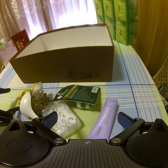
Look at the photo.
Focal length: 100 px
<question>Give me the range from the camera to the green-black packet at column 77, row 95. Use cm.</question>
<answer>about 23.3 cm</answer>
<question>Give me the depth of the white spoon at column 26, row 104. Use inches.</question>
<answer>about 8.7 in</answer>
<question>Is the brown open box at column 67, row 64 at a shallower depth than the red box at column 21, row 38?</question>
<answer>yes</answer>
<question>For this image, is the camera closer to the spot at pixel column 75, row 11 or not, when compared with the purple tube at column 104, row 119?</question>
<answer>no</answer>
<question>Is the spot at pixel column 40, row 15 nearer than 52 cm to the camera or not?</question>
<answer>no</answer>
